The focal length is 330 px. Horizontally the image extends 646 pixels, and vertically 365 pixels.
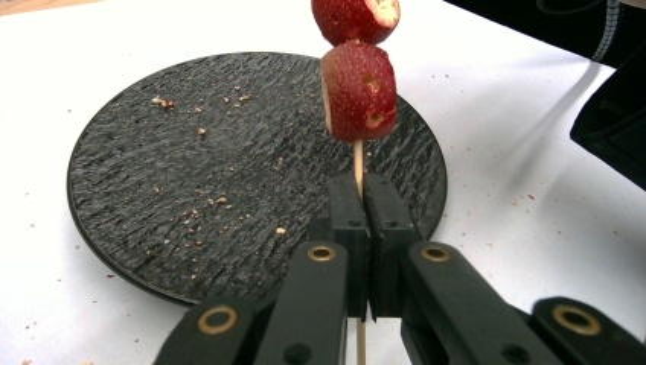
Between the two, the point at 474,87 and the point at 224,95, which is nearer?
the point at 224,95

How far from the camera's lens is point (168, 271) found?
13.8 centimetres

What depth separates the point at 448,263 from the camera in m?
0.068

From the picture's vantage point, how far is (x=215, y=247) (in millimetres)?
155

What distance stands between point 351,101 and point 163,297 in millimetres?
104

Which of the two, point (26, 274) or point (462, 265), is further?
point (26, 274)

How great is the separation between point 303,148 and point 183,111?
3.30 inches

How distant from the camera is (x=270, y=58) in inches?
10.33

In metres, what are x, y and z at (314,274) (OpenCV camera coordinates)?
(-0.002, 0.018, 0.065)

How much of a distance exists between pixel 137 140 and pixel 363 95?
0.520ft

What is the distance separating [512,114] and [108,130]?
308 mm

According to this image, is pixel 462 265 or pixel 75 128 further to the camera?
pixel 75 128

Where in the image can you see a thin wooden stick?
(358, 163)

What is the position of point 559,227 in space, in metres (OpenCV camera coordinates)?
(0.149, 0.028, 0.206)

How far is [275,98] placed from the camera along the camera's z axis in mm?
244

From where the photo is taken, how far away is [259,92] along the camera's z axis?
0.804 ft

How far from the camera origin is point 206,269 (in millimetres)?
142

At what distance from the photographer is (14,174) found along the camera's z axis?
7.31 inches
